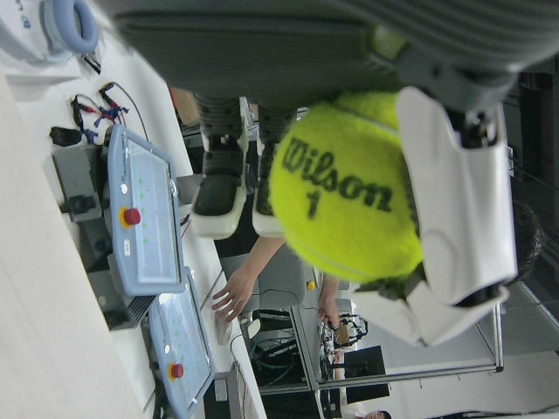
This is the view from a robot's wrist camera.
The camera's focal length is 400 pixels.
Determine whether pixel (79, 248) or pixel (24, 367) is closer to the camera. Pixel (24, 367), by the look of it.
Determine whether pixel (49, 321) or pixel (304, 115) is closer to the camera. Pixel (304, 115), by the look of it.
Determine whether pixel (479, 209) or pixel (228, 316) is closer to the camera. Pixel (479, 209), by the look of it.
